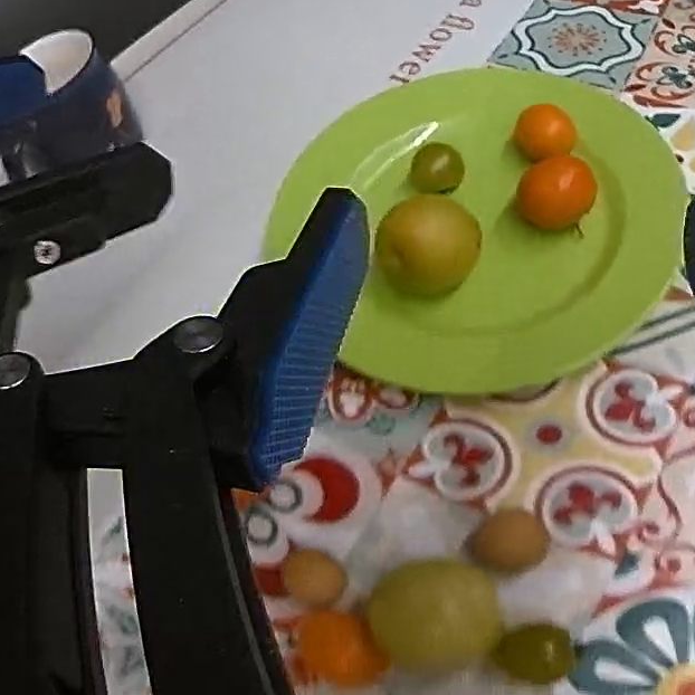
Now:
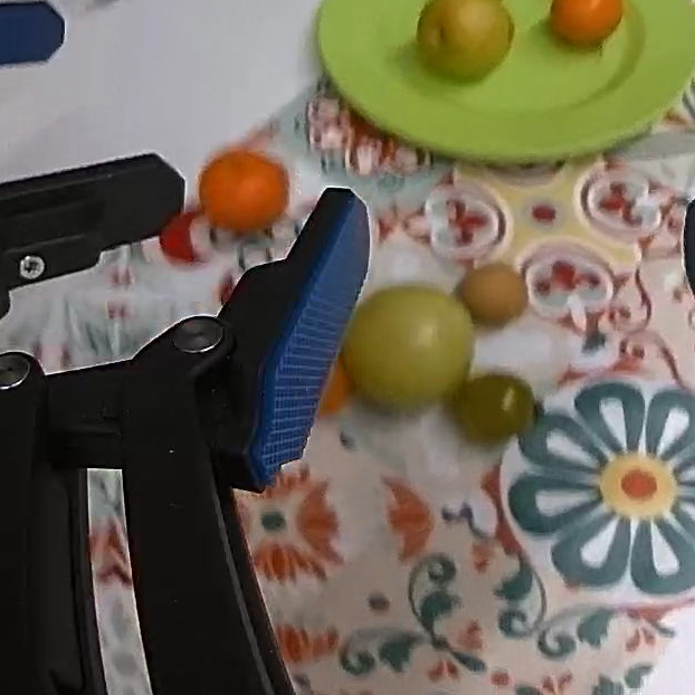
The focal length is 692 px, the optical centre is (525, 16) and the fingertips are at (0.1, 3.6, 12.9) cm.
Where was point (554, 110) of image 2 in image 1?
[542, 314]
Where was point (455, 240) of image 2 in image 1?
[461, 482]
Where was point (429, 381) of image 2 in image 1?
[463, 649]
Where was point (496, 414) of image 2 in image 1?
[540, 665]
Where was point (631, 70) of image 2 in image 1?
[617, 249]
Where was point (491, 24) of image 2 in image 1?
[454, 236]
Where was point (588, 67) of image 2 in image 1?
[569, 253]
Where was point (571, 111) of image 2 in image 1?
[560, 313]
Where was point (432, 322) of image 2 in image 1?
[454, 598]
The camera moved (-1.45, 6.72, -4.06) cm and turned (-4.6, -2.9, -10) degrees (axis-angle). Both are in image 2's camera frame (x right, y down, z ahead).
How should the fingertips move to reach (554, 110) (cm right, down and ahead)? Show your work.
Same point in image 1: (542, 314)
Lens distortion: too large to triangulate
Depth by eye ≈ 35.5 cm
Right of the camera = (x − centre x) × depth / focal length = (554 − 525) × 35.5 / 692 = 1.5 cm
Down from the camera = (y − centre y) × depth / focal length = (110 − 16) × 35.5 / 692 = 4.8 cm
Offset = (right, down, depth) − fingertips = (1.5, 4.8, 35.5) − (0.1, 3.6, 12.9) = (1.4, 1.2, 22.6) cm
Between the fingers? no
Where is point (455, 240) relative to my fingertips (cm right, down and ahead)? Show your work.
Same point in image 1: (461, 482)
Lens distortion: too large to triangulate
Depth by eye ≈ 29.7 cm
Right of the camera ≈ -3.2 cm
Down from the camera ≈ 10.0 cm
Offset = (right, down, depth) − fingertips = (-3.2, 10.0, 29.7) − (0.1, 3.6, 12.9) = (-3.3, 6.4, 16.8) cm
Between the fingers? no
